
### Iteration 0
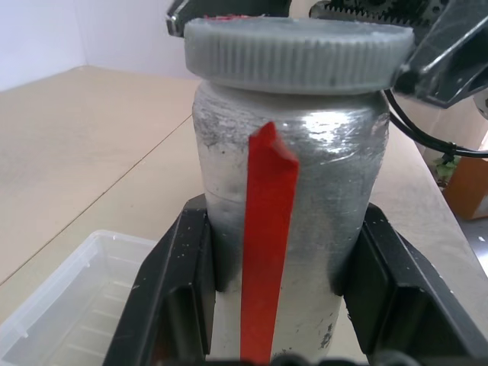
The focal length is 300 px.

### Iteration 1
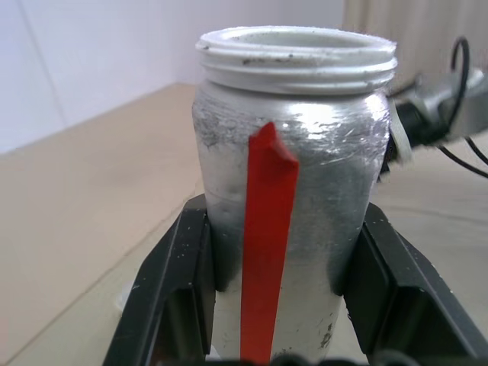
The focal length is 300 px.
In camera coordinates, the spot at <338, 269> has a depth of 7.3 cm.
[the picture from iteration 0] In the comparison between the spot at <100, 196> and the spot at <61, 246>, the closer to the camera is the spot at <61, 246>.
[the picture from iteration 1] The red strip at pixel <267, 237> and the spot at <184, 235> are 2.0 cm apart.
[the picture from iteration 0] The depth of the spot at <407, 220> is 31.5 cm.
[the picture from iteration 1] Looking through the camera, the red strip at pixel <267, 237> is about 6.2 cm away.
